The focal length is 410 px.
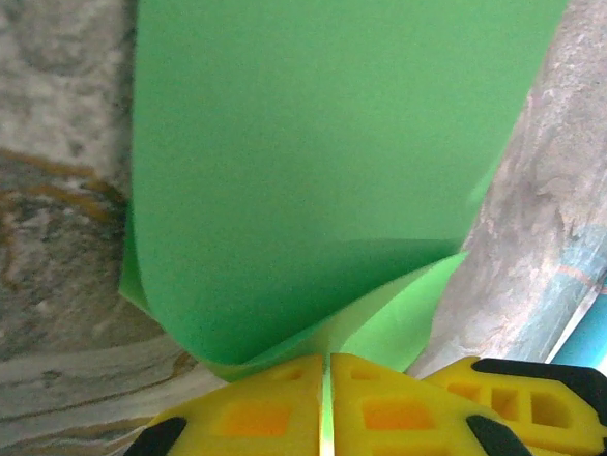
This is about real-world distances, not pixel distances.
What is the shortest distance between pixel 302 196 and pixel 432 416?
4.1cm

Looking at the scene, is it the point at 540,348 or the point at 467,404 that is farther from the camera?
the point at 540,348

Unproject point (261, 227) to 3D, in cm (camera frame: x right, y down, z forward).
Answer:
(-0.7, 0.0, 6.5)

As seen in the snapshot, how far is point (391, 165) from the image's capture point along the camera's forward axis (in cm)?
8.0

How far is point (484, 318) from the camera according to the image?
17.5 cm

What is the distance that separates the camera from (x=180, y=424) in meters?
0.06

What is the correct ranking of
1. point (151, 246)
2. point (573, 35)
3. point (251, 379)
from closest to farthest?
point (151, 246)
point (251, 379)
point (573, 35)

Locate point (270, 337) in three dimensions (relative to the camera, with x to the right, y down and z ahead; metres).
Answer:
(-0.006, 0.021, 0.077)

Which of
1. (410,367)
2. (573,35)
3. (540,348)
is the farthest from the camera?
(540,348)

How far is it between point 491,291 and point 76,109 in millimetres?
164

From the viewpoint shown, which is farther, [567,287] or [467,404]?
[567,287]

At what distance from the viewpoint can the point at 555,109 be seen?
128 millimetres

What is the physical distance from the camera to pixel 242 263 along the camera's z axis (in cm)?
6.5

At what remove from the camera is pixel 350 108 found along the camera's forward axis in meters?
0.07

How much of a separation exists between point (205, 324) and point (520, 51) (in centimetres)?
9.5

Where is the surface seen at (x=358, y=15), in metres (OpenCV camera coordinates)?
(0.008, -0.032, 0.060)

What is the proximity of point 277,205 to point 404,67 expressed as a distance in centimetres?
3.4

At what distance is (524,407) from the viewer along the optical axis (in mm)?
116

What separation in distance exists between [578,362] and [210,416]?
414 mm

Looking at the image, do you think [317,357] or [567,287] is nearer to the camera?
[317,357]

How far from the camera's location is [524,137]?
0.397ft

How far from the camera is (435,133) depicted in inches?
3.35
